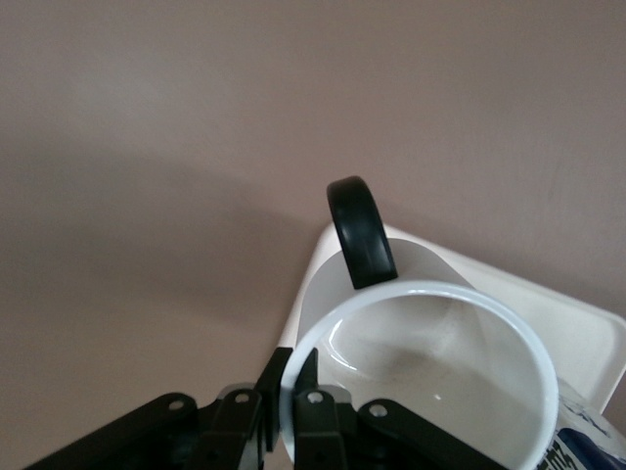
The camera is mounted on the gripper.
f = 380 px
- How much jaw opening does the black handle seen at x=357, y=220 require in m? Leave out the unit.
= 0.014
